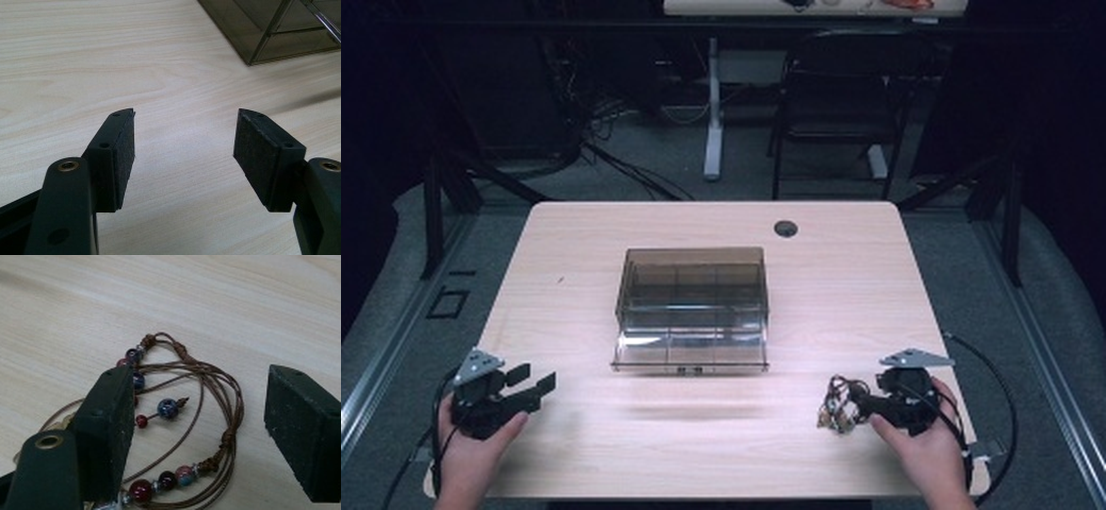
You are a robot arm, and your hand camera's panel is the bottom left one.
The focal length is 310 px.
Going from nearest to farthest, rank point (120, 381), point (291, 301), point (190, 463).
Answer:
point (120, 381)
point (190, 463)
point (291, 301)

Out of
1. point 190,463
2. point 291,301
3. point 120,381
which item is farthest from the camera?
point 291,301

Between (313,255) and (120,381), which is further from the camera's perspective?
(313,255)

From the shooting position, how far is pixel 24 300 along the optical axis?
17.6 centimetres

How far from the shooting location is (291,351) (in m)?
0.154

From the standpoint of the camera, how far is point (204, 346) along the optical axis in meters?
0.158

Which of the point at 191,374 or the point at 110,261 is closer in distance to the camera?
the point at 191,374

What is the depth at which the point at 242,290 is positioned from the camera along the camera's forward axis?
16.9cm

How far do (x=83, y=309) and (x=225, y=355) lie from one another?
0.274ft

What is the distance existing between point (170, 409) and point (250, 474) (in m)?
0.045

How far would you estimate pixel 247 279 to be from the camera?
0.564ft

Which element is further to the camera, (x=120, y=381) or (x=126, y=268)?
(x=126, y=268)

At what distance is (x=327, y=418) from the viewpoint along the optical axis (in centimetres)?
6.6

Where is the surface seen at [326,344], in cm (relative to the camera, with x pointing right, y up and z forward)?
(8.0, 2.0, 15.4)

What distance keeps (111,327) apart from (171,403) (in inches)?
2.30

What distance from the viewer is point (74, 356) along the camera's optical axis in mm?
161

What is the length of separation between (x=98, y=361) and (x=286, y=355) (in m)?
0.096

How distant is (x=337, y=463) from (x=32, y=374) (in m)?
0.143

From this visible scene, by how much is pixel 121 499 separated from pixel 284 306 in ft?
0.417

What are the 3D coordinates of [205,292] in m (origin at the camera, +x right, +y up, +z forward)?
(0.020, 0.051, 0.170)

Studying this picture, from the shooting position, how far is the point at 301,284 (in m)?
0.168

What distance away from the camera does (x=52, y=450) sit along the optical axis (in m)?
0.064

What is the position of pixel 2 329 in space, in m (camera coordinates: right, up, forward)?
(-0.094, 0.030, 0.170)
